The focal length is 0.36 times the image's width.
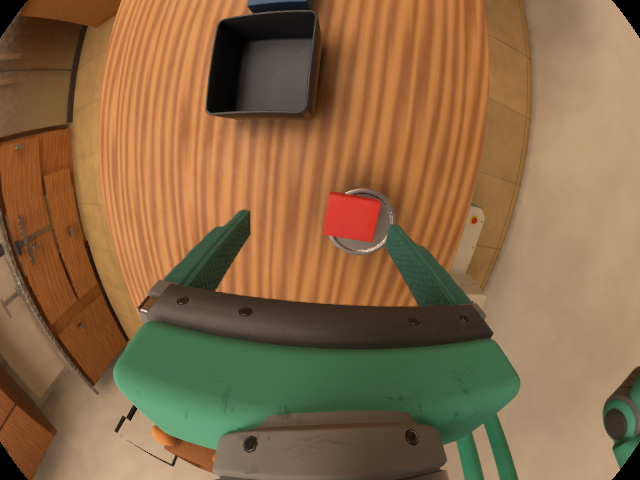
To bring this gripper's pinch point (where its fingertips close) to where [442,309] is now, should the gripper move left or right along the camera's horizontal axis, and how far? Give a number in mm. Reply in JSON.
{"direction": "right", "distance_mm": 49}

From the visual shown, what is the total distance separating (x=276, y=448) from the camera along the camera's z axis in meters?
0.029

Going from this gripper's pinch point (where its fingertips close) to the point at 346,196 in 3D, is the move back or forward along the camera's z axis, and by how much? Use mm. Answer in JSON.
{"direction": "forward", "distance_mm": 39}

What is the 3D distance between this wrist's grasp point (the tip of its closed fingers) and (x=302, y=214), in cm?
13.4

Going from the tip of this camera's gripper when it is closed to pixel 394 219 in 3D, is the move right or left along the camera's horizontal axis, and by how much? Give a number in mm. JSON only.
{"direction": "right", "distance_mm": 92}

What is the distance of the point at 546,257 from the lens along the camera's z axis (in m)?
0.795

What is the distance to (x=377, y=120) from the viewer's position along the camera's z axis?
0.897 feet

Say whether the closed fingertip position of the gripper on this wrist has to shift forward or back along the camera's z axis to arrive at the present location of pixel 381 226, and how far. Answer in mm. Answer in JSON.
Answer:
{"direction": "forward", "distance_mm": 70}

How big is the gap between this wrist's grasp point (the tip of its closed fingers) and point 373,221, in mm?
78

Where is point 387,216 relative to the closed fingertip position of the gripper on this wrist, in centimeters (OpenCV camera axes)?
(8.3, -1.9, 6.4)

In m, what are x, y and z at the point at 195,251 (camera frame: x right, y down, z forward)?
(-0.073, 0.007, 0.120)

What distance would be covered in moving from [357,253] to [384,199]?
78mm

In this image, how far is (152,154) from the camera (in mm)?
308

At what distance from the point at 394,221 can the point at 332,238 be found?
8.1 centimetres

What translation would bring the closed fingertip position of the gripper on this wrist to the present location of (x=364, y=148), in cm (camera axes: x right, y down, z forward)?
(6.1, -11.5, 8.3)

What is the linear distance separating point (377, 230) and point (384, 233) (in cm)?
1.0

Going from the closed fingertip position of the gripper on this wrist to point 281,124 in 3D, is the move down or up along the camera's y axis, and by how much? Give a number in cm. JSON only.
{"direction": "up", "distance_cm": 14.9}

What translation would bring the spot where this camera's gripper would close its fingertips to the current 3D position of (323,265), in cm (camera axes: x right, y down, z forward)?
(0.6, 5.2, 16.1)

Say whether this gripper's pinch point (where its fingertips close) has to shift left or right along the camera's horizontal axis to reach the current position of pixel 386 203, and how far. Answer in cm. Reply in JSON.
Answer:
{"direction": "right", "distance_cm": 8.0}

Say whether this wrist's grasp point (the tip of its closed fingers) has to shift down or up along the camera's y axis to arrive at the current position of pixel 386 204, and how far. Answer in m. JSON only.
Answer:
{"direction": "up", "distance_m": 0.032}
